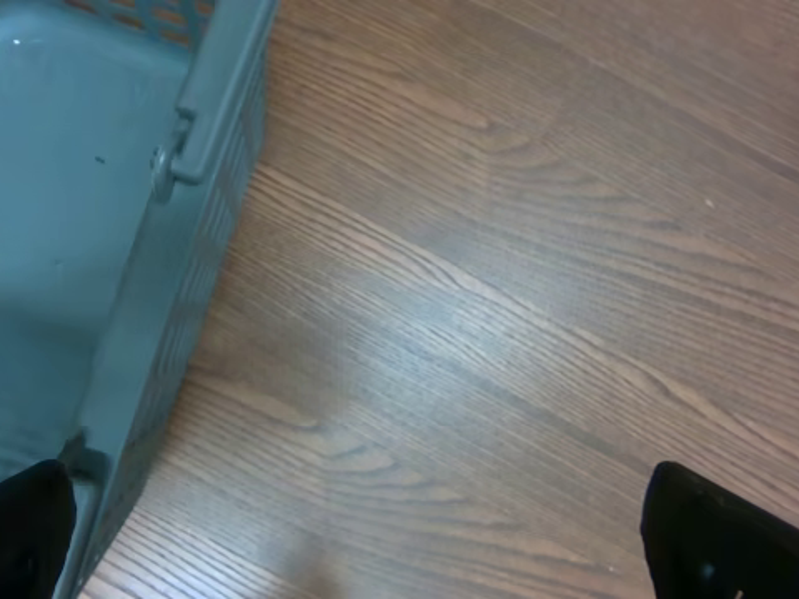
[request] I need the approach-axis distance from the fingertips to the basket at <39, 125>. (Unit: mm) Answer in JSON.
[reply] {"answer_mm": 358}
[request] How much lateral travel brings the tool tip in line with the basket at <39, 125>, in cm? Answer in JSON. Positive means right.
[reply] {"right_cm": -24.0}
